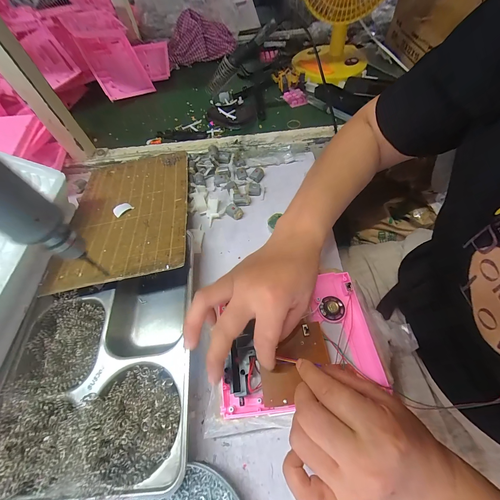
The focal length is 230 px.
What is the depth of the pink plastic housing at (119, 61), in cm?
61.6
